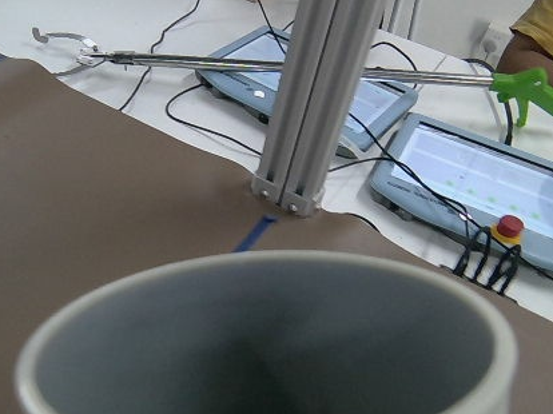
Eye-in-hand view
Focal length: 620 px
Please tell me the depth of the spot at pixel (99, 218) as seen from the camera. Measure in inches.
22.0
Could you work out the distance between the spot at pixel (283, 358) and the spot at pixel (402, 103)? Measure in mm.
839
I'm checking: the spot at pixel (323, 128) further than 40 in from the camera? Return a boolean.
false
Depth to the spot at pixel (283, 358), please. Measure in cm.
17.0
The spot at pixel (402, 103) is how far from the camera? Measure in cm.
96.3
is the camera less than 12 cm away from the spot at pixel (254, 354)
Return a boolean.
false
